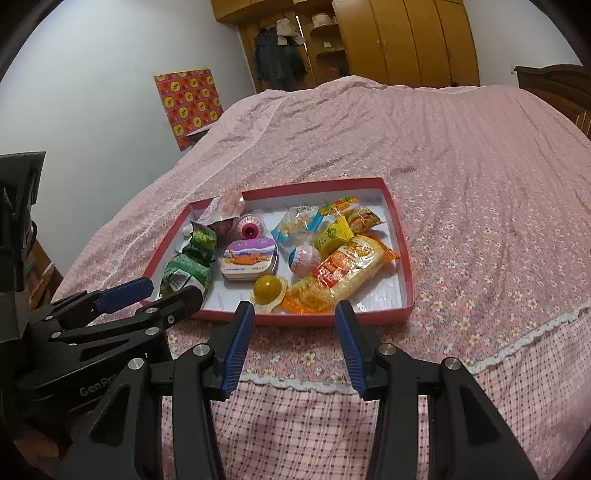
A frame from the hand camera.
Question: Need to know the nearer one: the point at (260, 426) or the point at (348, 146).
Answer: Between the point at (260, 426) and the point at (348, 146), the one that comes first in depth is the point at (260, 426).

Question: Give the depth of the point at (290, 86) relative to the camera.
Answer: The depth of the point at (290, 86) is 242.3 centimeters.

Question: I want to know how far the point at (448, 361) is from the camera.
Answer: The z-distance from the camera to the point at (448, 361) is 6.2 centimeters.

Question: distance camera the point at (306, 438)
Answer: The distance between the camera and the point at (306, 438) comes out to 11.7 centimeters.

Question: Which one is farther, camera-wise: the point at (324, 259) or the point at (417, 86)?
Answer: Looking at the point at (324, 259) and the point at (417, 86), the one further back is the point at (417, 86).

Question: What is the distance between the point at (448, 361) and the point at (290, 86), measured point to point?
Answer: The actual distance between the point at (448, 361) and the point at (290, 86) is close to 318.6 centimeters.

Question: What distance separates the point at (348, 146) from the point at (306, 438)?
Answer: The Euclidean distance from the point at (348, 146) to the point at (306, 438) measures 54.7 centimeters.

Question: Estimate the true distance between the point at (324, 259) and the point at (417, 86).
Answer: The 3D distance between the point at (324, 259) and the point at (417, 86) comes to 274.7 centimeters.

